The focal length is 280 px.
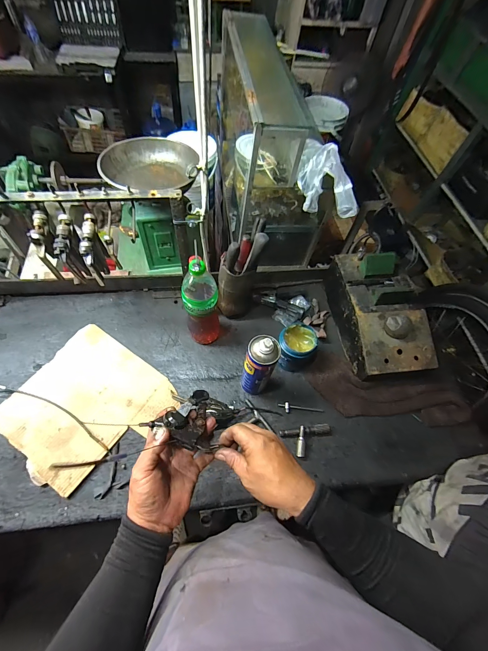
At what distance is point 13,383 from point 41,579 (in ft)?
3.502

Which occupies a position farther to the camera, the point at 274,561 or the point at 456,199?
the point at 456,199

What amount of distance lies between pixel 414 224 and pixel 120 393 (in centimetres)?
185.8

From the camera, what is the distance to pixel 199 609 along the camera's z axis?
26.2 centimetres

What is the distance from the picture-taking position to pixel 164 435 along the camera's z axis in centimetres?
36.0

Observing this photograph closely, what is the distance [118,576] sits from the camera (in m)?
0.301

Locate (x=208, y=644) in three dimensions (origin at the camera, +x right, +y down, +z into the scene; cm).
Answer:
(-3.1, 28.3, 22.0)

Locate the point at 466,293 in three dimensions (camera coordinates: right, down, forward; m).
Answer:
(1.051, -0.135, 1.406)

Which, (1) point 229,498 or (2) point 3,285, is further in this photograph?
(2) point 3,285

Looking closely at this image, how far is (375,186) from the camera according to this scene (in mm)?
1985

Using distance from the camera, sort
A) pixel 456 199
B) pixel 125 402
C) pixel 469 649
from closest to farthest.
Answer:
pixel 469 649 < pixel 125 402 < pixel 456 199

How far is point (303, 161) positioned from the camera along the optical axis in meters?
0.664

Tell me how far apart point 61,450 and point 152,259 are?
58.8cm

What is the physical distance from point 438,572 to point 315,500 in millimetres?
156

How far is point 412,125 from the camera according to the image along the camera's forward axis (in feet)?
5.633

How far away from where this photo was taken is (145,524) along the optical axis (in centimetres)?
32.9

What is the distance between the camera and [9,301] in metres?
0.785

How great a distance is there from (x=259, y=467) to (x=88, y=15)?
283.3cm

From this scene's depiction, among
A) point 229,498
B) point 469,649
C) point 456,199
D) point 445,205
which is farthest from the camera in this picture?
point 445,205

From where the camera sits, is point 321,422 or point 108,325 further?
point 108,325

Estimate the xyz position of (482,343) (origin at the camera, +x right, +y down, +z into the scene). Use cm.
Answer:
(107.6, 9.7, 132.2)

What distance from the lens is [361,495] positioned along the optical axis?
138.8cm

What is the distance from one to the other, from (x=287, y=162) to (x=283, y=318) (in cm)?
38.5
